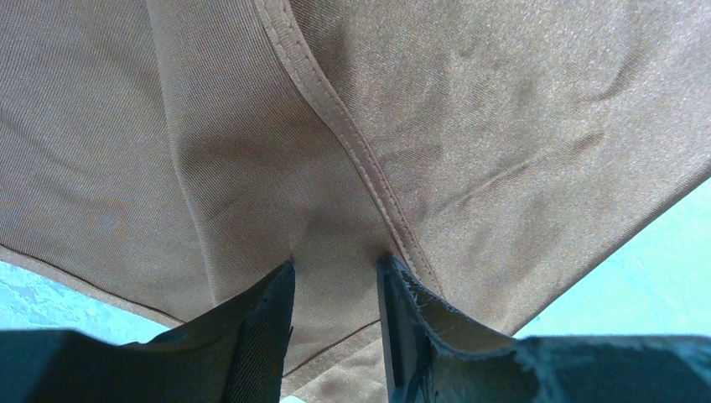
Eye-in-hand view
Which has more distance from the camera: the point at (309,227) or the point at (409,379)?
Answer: The point at (309,227)
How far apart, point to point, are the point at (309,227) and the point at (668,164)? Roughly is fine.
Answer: ~5 in
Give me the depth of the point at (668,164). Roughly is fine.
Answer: ~5 in
